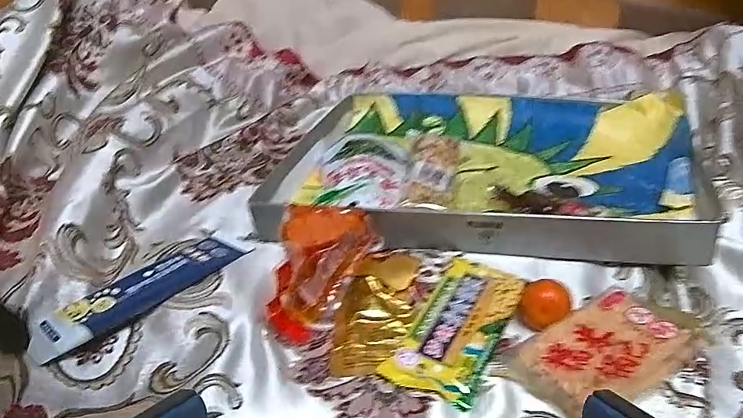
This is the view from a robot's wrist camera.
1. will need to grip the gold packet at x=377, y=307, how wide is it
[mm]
about 48 millimetres
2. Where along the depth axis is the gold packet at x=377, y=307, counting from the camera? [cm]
about 36.8 centimetres
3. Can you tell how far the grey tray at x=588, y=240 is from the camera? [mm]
about 381 millimetres
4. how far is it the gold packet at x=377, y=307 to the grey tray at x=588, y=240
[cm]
about 15.0 centimetres
